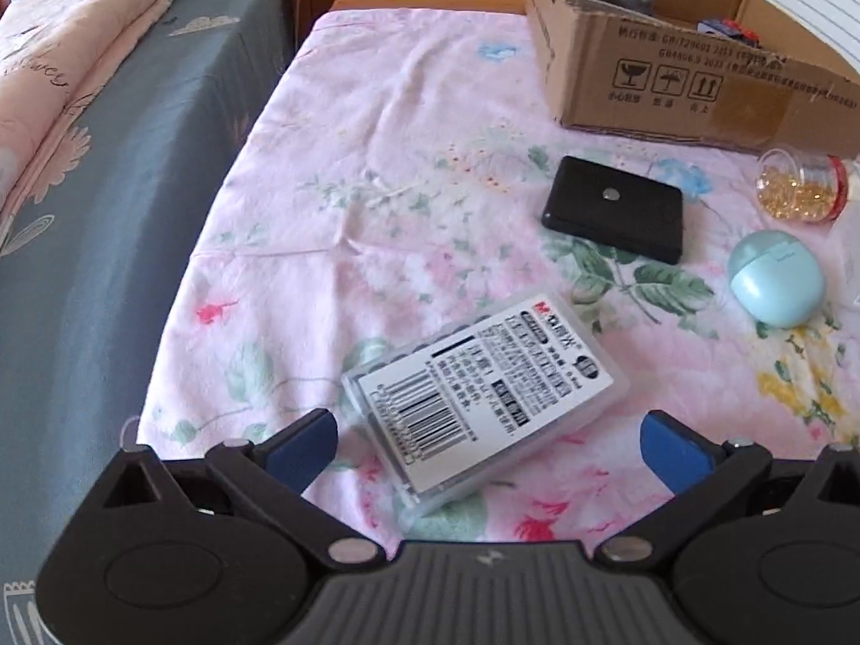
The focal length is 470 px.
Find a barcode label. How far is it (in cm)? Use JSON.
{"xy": [483, 390], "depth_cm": 15.6}
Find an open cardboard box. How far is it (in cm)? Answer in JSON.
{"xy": [702, 90], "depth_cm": 23.4}
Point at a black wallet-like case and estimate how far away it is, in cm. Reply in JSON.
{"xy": [615, 209], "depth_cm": 21.2}
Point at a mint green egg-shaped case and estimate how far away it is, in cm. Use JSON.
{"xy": [777, 278], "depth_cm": 18.0}
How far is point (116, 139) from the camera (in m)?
0.374
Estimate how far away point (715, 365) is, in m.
0.177
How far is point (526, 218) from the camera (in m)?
0.215
